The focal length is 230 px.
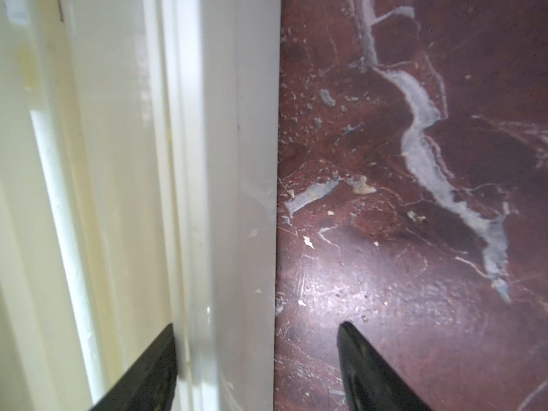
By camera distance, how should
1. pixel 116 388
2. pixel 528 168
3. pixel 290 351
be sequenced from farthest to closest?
pixel 290 351, pixel 528 168, pixel 116 388

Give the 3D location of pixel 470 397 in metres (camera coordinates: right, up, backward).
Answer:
(0.104, -0.095, -0.132)

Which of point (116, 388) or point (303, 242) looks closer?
point (116, 388)

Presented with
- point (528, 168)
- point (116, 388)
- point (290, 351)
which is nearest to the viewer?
point (116, 388)

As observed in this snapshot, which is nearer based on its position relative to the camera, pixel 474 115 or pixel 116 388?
pixel 116 388

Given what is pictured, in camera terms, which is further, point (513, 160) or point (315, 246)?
point (315, 246)

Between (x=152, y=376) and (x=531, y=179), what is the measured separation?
0.160m

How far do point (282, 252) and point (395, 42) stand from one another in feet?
0.385

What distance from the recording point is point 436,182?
11.5 centimetres

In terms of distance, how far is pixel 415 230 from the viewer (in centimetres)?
12.3

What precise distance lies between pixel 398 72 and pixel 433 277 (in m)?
0.096

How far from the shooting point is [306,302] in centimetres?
15.3

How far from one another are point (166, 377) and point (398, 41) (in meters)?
0.157

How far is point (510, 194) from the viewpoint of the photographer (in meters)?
0.107

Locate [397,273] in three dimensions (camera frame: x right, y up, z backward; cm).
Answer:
(6.6, -3.4, -13.0)

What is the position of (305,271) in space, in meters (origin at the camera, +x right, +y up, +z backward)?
(0.019, -0.039, -0.148)

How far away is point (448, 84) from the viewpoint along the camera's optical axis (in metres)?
0.105

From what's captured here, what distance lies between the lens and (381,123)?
11.7 centimetres

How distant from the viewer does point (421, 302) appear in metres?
0.130

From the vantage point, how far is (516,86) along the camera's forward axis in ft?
0.324

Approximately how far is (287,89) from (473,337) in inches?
6.06

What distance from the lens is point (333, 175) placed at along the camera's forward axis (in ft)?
0.426

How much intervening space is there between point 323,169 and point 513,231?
3.42 inches
